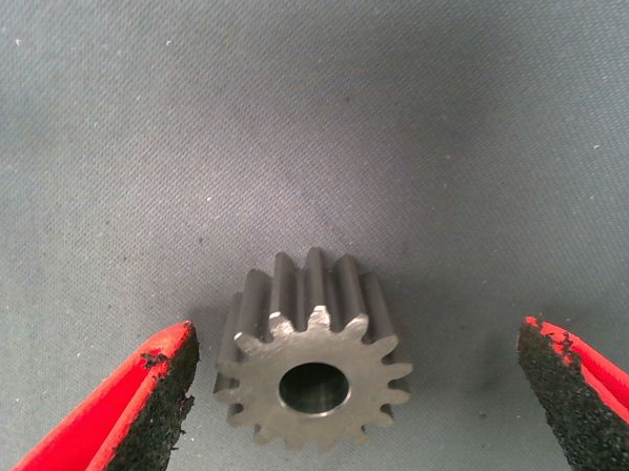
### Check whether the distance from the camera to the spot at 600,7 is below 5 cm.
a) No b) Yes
a

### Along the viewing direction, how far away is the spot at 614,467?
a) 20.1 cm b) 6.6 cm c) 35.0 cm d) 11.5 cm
b

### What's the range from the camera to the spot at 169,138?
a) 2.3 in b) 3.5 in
b

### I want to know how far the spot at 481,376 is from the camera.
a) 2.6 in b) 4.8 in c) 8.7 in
b

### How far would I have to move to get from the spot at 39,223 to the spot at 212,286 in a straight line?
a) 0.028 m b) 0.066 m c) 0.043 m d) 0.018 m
c

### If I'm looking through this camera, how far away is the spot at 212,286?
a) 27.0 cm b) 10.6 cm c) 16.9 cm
b

